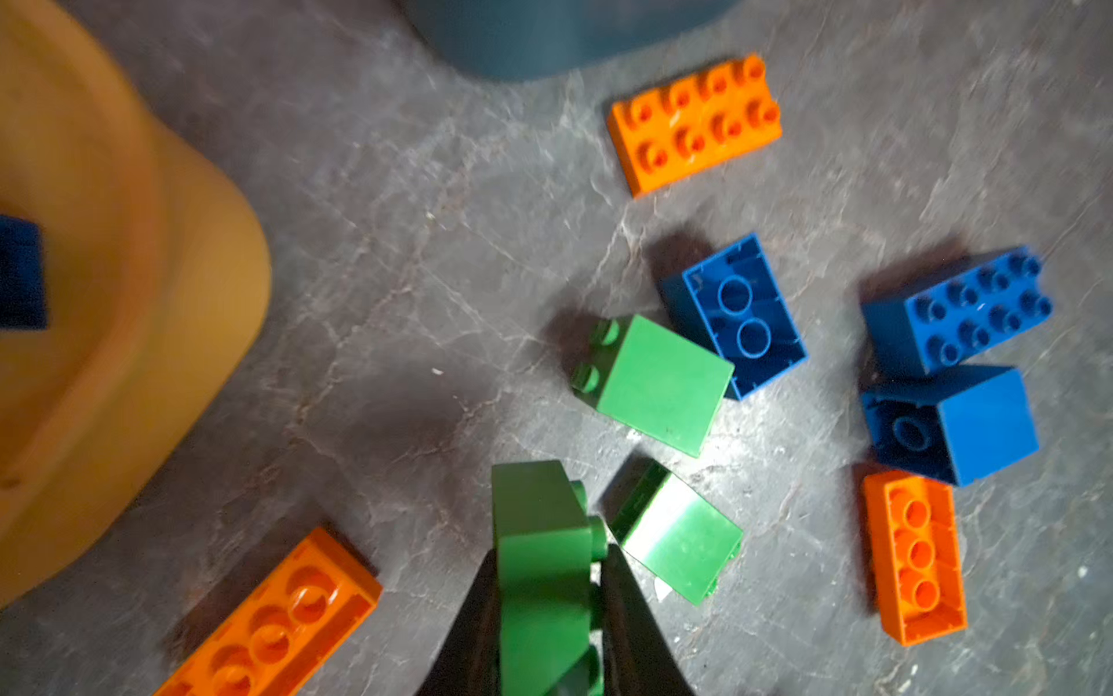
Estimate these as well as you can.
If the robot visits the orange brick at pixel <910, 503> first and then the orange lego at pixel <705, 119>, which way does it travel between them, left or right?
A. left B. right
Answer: A
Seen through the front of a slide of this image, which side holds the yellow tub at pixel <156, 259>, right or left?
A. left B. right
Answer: A
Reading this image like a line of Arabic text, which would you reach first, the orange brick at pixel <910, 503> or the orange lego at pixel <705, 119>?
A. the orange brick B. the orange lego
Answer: A
